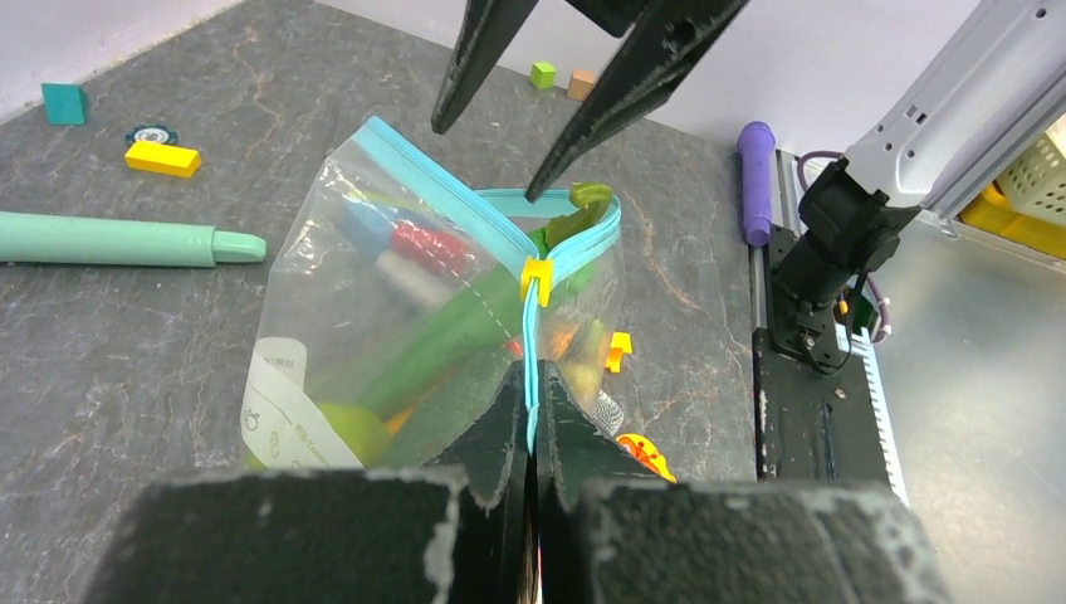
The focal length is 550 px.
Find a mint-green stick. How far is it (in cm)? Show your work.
Position in the image: (42, 238)
Edges: (131, 265), (133, 222)
Span in pixels = √((133 - 131)² + (265 - 222)²) = 43 px
Actual span ≈ 3.1 cm
Distance = focal length × actual span / span in pixels = 550 × 3.1 / 43 = 39.7 cm
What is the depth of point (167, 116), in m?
0.526
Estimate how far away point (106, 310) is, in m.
0.382
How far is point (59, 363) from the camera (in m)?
0.351
